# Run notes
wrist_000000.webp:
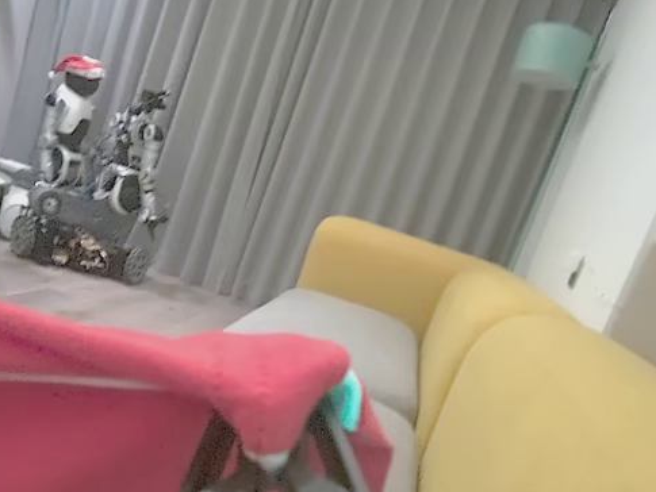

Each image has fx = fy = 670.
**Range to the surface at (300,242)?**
It's roughly 3.79 m from the lens.

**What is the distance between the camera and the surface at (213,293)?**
The depth is 3.81 m.

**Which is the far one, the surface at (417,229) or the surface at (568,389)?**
That would be the surface at (417,229).

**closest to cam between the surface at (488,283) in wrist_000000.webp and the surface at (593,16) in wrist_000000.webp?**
The surface at (488,283) in wrist_000000.webp is the nearer one.

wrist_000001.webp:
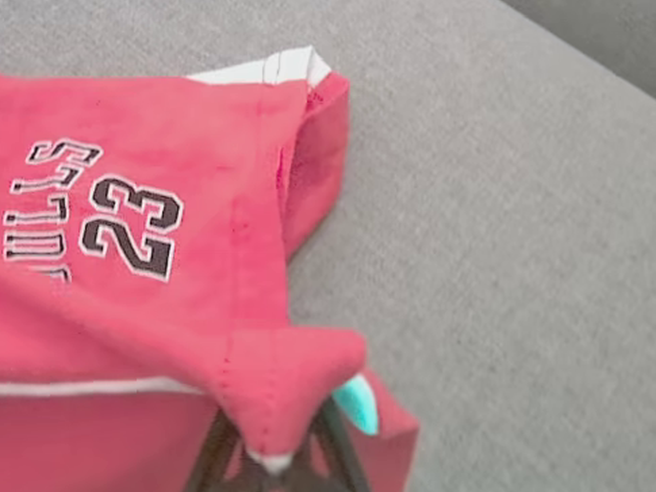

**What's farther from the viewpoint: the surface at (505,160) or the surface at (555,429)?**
The surface at (505,160) is further.

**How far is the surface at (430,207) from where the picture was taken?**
0.27 m.

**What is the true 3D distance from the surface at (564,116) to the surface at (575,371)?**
Approximately 0.13 m.

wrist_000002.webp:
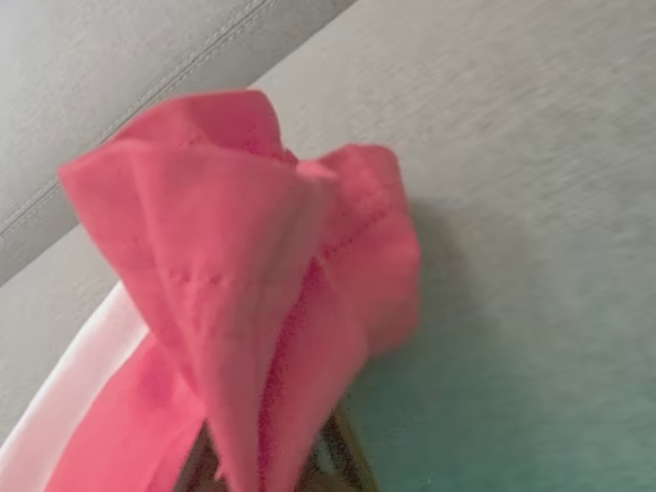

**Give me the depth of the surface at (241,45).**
Maybe 0.46 m.

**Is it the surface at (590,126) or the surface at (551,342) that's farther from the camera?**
Looks like the surface at (590,126).

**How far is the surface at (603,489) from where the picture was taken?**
It's about 0.12 m away.

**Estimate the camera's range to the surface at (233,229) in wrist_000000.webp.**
Looks like 3.82 m.

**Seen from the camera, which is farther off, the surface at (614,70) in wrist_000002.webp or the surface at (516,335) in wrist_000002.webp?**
The farther one is the surface at (614,70) in wrist_000002.webp.

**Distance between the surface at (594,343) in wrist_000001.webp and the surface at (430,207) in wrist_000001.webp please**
Estimated: 0.08 m.

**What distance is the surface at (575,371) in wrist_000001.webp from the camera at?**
0.24 m from the camera.

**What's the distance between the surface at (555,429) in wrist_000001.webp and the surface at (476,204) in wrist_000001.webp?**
About 0.09 m, straight-line.

